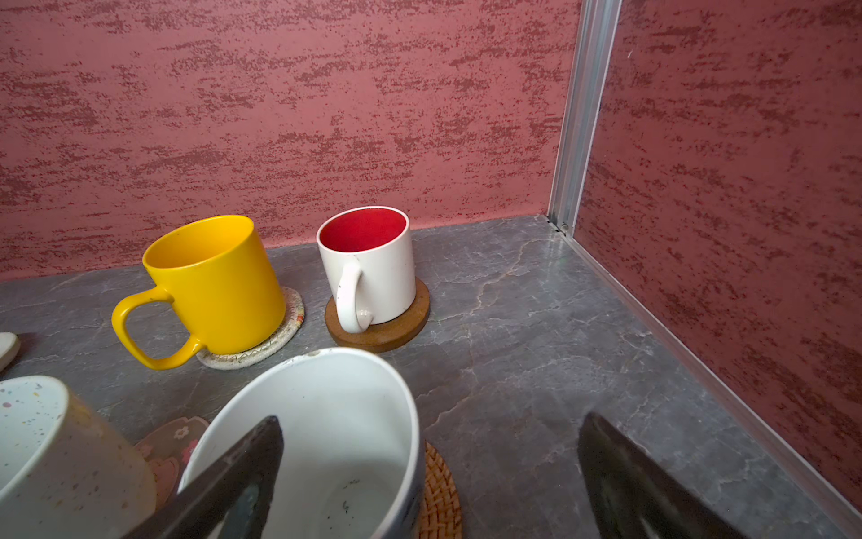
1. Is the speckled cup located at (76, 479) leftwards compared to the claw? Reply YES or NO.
YES
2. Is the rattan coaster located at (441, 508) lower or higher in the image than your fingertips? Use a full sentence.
The rattan coaster located at (441, 508) is lower in the image.
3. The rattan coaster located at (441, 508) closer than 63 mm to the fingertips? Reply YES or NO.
NO
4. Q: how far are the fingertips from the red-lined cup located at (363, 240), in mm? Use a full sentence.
The distance from the fingertips to the red-lined cup located at (363, 240) is 241 mm.
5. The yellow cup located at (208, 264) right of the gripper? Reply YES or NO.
NO
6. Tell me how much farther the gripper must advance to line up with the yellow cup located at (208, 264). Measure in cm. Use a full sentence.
Looking down the gripper's axis, the fingertips are behind the yellow cup located at (208, 264) by 14.0 cm.
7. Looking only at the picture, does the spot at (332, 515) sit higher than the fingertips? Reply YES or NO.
NO.
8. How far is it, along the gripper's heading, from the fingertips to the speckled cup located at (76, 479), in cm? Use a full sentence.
Along the gripper's pointing direction, the speckled cup located at (76, 479) lies ahead of the fingertips by 2.0 cm.
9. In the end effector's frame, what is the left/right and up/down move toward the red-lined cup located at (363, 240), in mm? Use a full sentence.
To center the red-lined cup located at (363, 240) on the tool axis, the gripper moves 61 mm to the left and 36 mm down.
